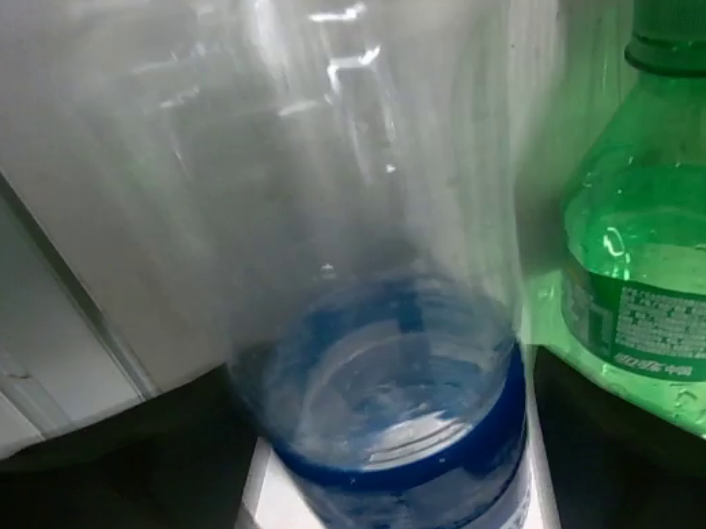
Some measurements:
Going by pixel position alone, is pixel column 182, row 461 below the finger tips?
yes
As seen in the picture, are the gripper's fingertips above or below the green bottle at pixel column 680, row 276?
below
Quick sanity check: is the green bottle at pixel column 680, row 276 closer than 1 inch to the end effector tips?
no
